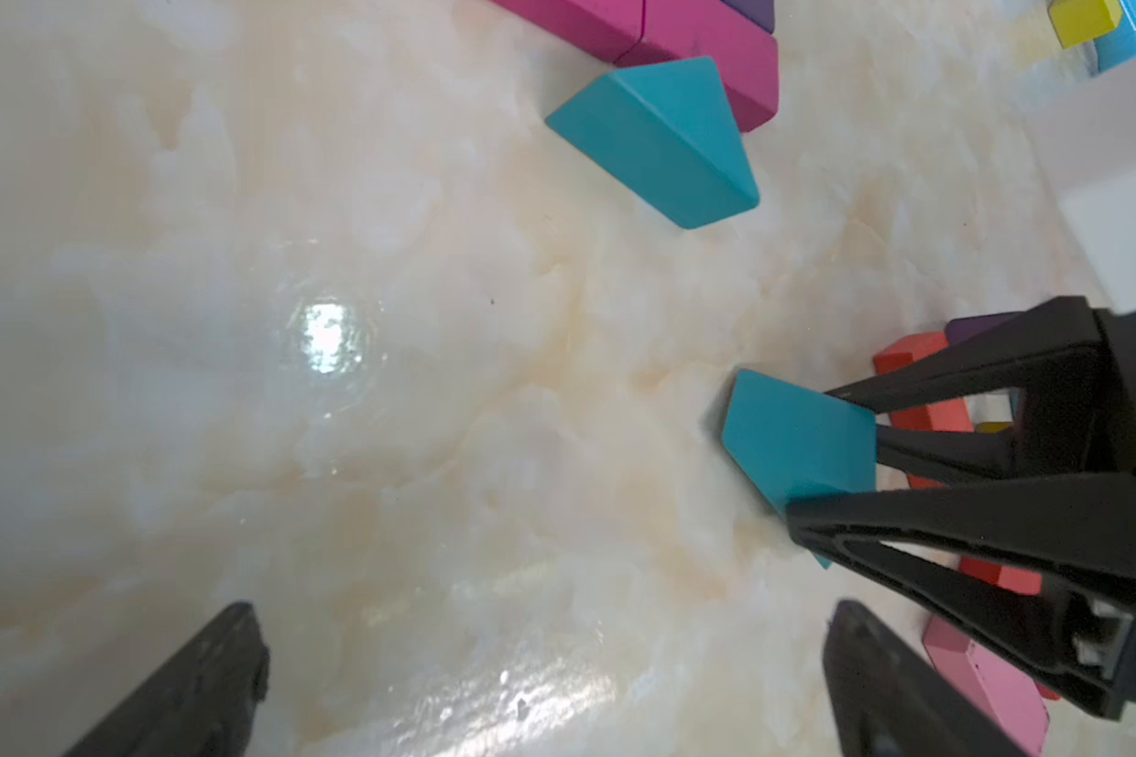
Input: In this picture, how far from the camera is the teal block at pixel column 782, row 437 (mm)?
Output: 173
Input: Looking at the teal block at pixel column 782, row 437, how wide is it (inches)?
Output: 1.7
